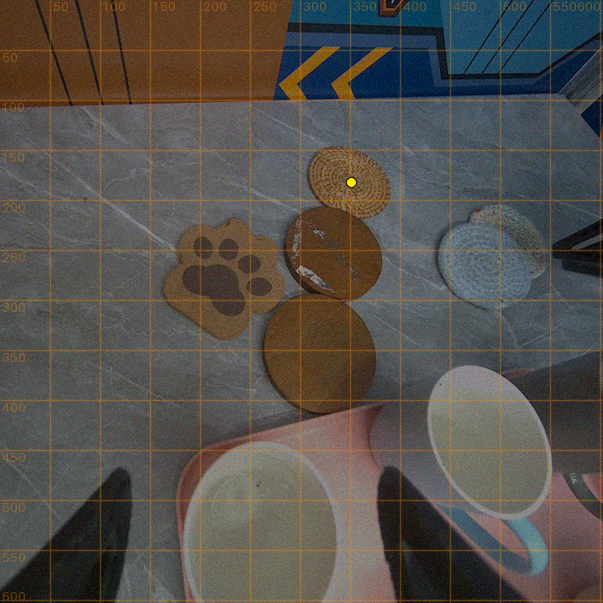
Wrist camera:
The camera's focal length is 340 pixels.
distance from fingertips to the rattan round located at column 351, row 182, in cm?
39.6 cm

